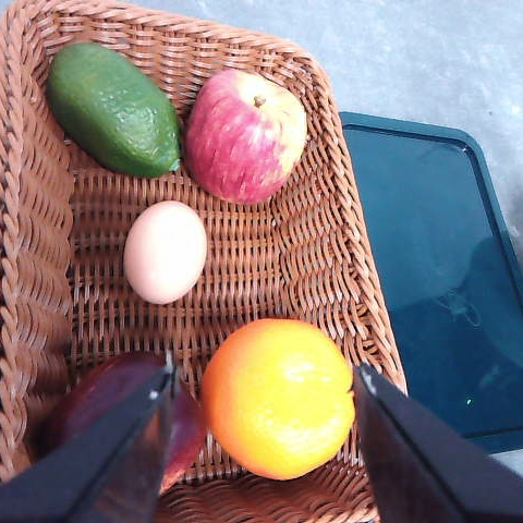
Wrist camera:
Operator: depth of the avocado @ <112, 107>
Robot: 263 mm
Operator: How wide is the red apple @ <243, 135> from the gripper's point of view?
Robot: 68 mm
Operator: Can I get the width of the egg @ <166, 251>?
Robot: 43 mm
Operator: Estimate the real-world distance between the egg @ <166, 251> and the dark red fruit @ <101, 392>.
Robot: 80 mm
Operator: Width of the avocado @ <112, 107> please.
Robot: 55 mm
